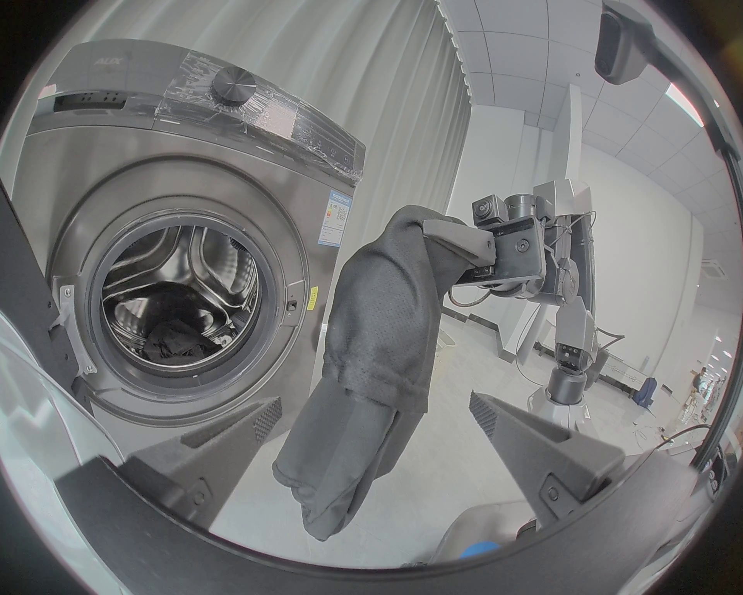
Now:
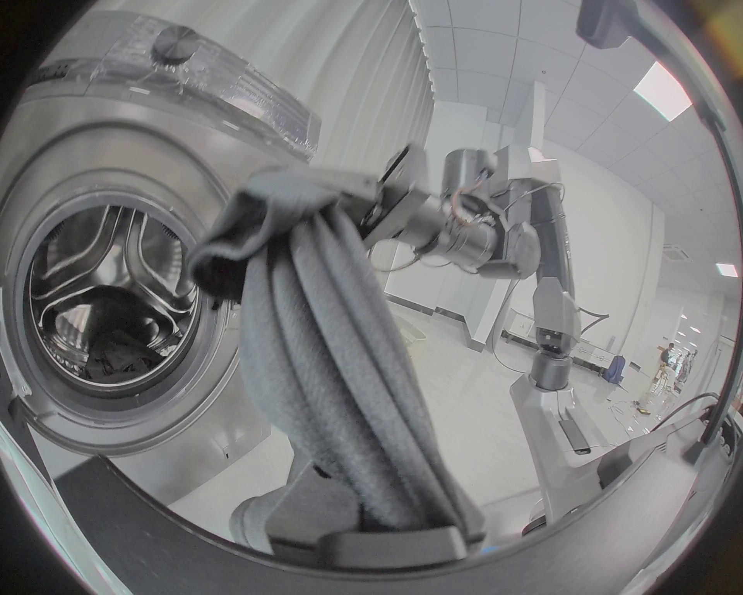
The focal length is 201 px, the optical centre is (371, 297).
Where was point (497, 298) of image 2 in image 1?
[532, 309]
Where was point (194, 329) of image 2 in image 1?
[253, 322]
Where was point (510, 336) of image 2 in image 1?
[543, 349]
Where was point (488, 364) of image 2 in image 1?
[517, 375]
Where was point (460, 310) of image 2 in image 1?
[494, 319]
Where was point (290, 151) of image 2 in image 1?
[339, 178]
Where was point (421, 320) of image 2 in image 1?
[454, 327]
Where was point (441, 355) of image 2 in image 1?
[471, 363]
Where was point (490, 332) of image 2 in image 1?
[522, 344]
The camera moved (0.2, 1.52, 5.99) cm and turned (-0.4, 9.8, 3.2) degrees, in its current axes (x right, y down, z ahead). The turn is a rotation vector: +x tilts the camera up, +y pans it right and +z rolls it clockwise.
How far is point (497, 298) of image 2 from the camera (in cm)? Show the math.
Match in image 1: (532, 309)
Lens distortion: too large to triangulate
Depth ~ 160.4 cm
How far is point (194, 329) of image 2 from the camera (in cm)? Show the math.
Match in image 1: (253, 322)
Lens distortion: too large to triangulate
Depth ~ 29.3 cm
